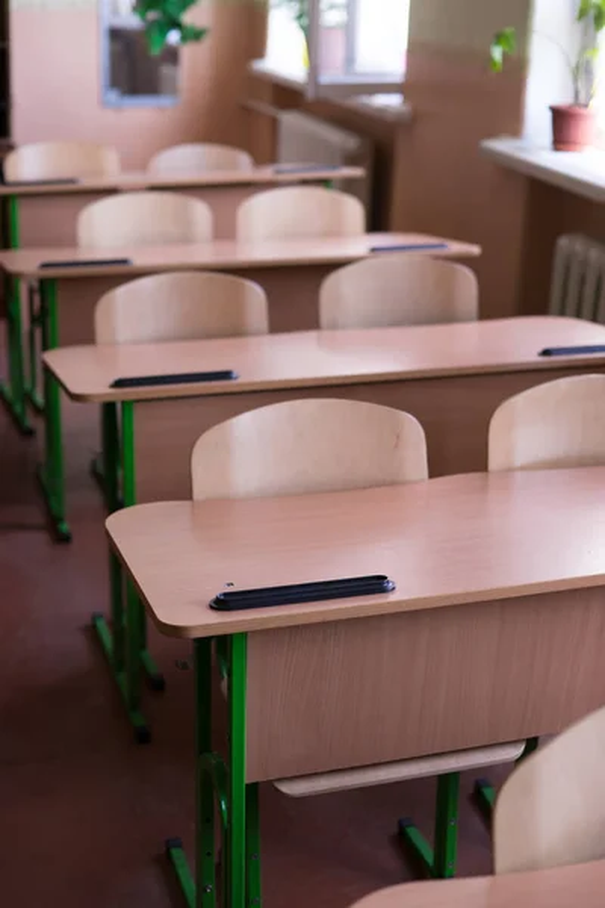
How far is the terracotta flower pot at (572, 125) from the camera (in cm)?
449.6
